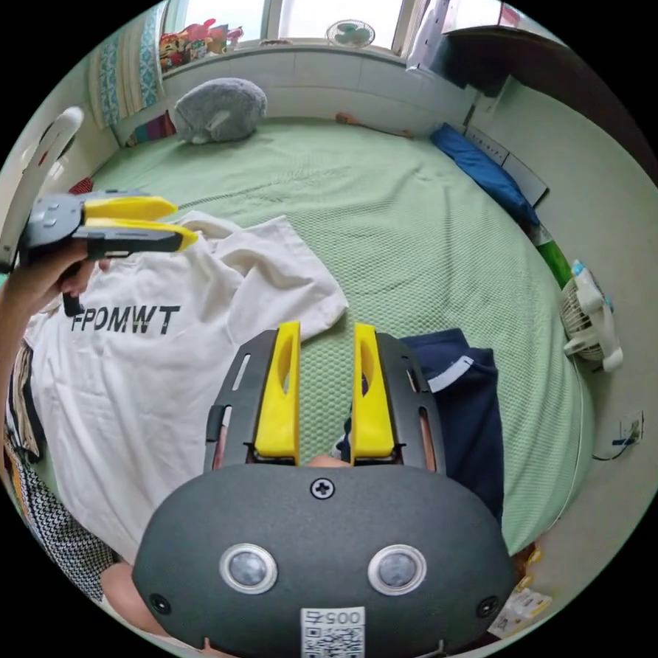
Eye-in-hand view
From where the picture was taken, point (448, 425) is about 17.1 cm away.
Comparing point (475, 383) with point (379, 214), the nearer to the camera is point (475, 383).
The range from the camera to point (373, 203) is 39.1 cm.
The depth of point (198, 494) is 3.8 cm.
